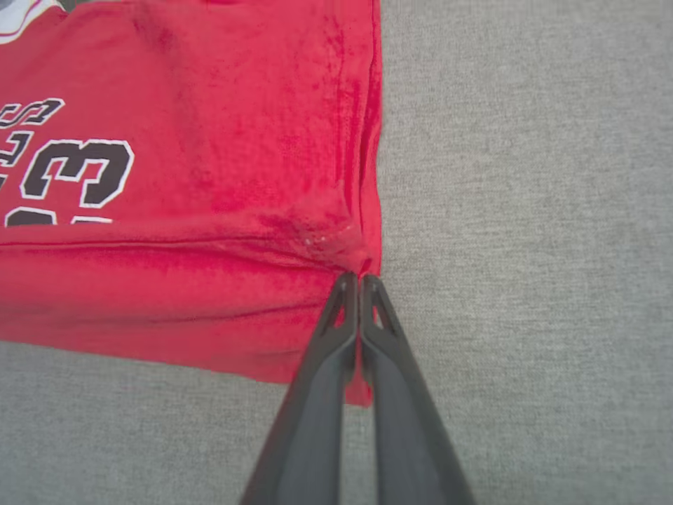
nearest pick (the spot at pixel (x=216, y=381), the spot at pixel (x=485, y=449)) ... The spot at pixel (x=485, y=449)
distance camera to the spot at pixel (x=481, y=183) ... 15.4 centimetres
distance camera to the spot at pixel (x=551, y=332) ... 13.2 centimetres
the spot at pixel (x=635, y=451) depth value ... 11.6 centimetres
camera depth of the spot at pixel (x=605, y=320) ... 12.9 centimetres
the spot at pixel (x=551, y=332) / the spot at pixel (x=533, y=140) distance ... 8.6 centimetres
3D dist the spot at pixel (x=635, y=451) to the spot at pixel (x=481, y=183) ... 11.7 centimetres
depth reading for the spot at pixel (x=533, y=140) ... 15.5 centimetres
